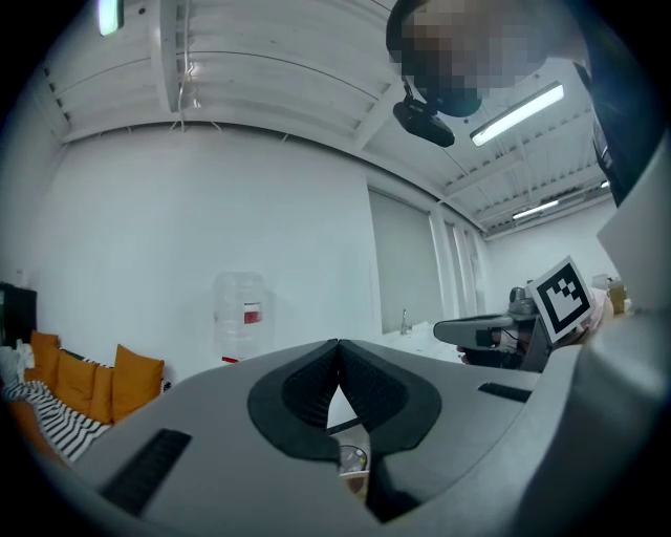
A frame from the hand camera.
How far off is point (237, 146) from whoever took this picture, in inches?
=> Maybe 43.5 in.
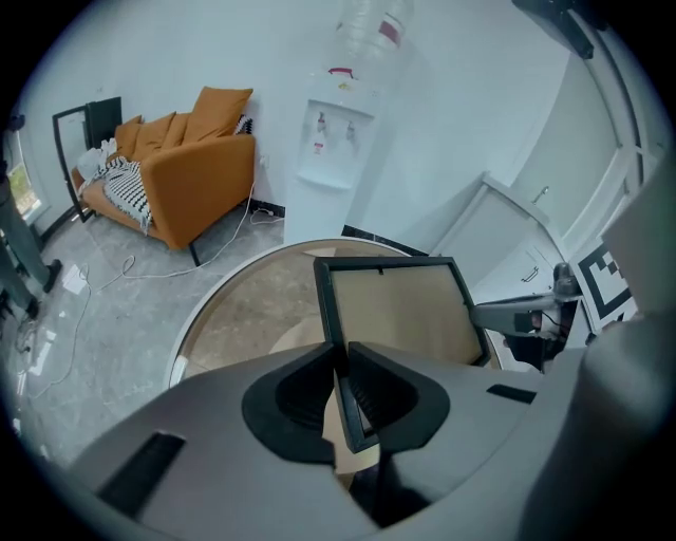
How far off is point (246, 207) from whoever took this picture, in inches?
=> Maybe 42.0 in.
